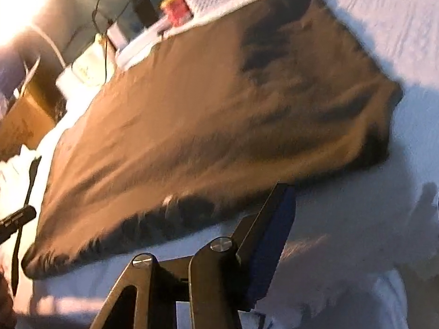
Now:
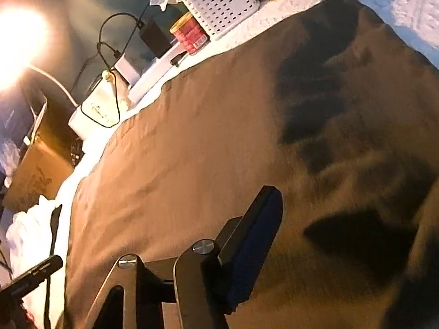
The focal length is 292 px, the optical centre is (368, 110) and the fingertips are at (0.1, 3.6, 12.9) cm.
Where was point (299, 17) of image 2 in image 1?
[267, 0]
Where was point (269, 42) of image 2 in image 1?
[240, 18]
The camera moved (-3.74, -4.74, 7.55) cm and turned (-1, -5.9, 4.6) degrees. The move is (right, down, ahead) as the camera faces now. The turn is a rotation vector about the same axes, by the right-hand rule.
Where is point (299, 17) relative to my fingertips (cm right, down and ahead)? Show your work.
Same point in image 1: (267, 0)
Lens distortion: too large to triangulate
Estimated depth ≈ 26.8 cm
Right of the camera ≈ -6.6 cm
Down from the camera ≈ -9.0 cm
Offset = (right, down, depth) − fingertips = (-6.6, -9.0, 26.8) − (0.1, 3.6, 12.9) = (-6.7, -12.6, 13.9) cm
Is that point where the fingertips would close? no
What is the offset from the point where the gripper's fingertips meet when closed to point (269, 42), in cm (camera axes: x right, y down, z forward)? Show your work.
Same point in image 1: (240, 18)
Lens distortion: too large to triangulate
Estimated depth ≈ 25.3 cm
Right of the camera ≈ -9.1 cm
Down from the camera ≈ -6.2 cm
Offset = (right, down, depth) − fingertips = (-9.1, -6.2, 25.3) − (0.1, 3.6, 12.9) = (-9.2, -9.8, 12.4) cm
Is that point where the fingertips would close? no
